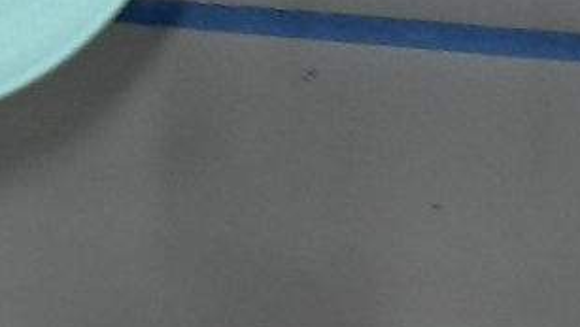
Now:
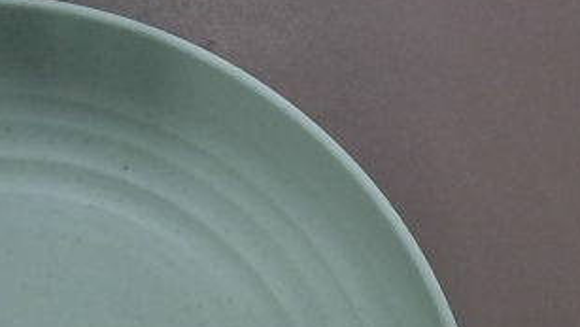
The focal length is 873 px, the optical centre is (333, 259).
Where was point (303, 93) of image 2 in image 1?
out of view
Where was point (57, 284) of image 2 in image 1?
out of view
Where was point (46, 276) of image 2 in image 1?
out of view
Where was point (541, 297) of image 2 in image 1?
out of view
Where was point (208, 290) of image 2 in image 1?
out of view
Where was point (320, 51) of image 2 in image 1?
out of view
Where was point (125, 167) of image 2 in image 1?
out of view
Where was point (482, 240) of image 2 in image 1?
out of view
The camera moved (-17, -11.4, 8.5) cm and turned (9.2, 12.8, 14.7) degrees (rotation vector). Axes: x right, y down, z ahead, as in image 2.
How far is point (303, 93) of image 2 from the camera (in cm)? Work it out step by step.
Match in image 1: out of view, so can't triangulate
Depth ~ 23.5 cm
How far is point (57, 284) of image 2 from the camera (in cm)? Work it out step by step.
Match in image 1: out of view, so can't triangulate
Depth ~ 21.1 cm
